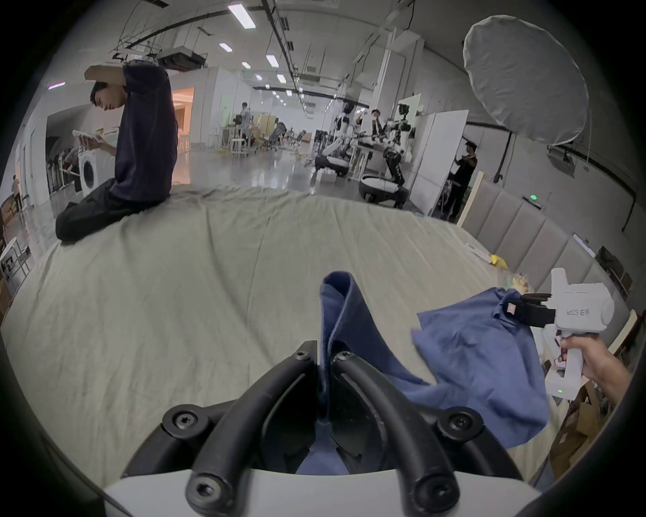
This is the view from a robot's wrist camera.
camera to pixel (343, 357) distance pls
Around 8.4 cm.

How much distance separates the camera from pixel (223, 233)?
Around 44.5 cm.

Give the depth of pixel (330, 151) relative to the camera.
Around 348.0 cm.

Find the depth of pixel (436, 238).
Around 72.9 cm.

How long would a straight line from pixel (436, 238) to pixel (330, 151) be?
Around 347.3 cm.

closer to camera: pixel (280, 382) or pixel (304, 296)?
Pixel (280, 382).

Depth estimate for pixel (165, 189), please.
Around 53.8 cm.

Straight-line distance, pixel (304, 296) to pixel (223, 233)?
Around 27.9 cm.

